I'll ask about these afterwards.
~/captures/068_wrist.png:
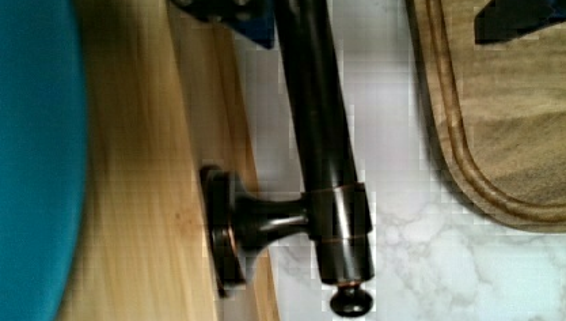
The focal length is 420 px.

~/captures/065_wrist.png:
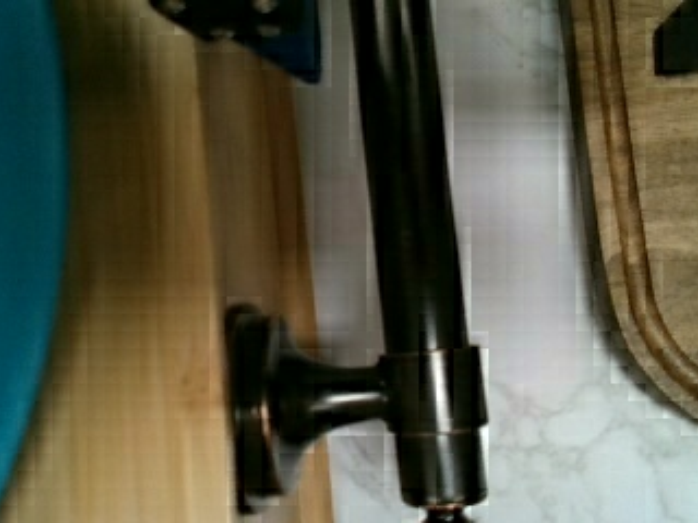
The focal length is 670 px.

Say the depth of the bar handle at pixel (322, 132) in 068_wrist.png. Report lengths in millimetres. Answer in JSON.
{"value_mm": 154}
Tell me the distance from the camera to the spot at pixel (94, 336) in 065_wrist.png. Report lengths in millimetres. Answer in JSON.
{"value_mm": 127}
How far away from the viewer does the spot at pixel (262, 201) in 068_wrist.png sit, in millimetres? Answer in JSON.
{"value_mm": 158}
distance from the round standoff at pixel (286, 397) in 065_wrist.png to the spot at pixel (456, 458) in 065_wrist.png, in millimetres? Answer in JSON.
{"value_mm": 42}
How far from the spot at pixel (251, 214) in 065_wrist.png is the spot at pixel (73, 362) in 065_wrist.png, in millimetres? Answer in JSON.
{"value_mm": 70}
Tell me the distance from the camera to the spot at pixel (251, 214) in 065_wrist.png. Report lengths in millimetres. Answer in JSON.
{"value_mm": 184}
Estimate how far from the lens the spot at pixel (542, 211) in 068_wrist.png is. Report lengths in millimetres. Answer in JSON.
{"value_mm": 219}
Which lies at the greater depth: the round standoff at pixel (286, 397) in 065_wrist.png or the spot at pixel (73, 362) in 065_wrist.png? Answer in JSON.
{"value": "round standoff at pixel (286, 397) in 065_wrist.png"}
